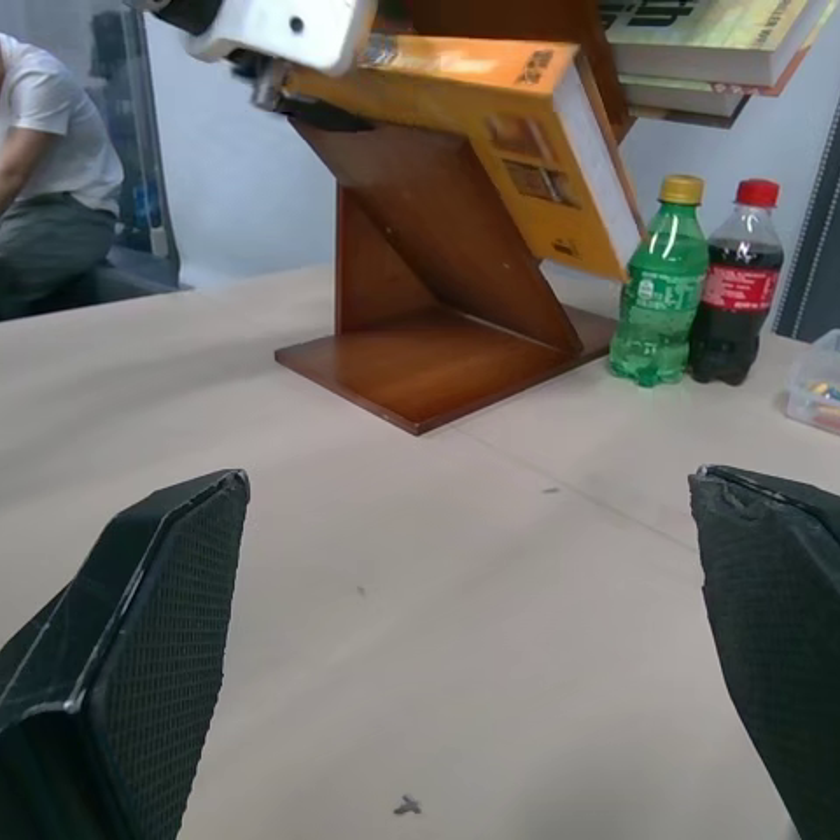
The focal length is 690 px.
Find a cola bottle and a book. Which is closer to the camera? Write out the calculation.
Cola bottle: at (746, 249), depth ≈ 52.5 cm
Book: at (737, 42), depth ≈ 40.4 cm
Compare the depths: 40.4 < 52.5
Closer: book
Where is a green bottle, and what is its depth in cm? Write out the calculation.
Location: (667, 270)
Opposite edges: (641, 385), (687, 175)
Apparent span = √((687 − 641)² + (385 − 175)²) = 215 px
True span ≈ 16.3 cm
Depth = focal length × true span / apparent span = 690 × 16.3 / 215 = 52.3 cm
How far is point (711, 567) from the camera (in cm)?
9.6
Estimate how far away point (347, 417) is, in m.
0.492
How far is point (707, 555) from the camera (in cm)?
9.7
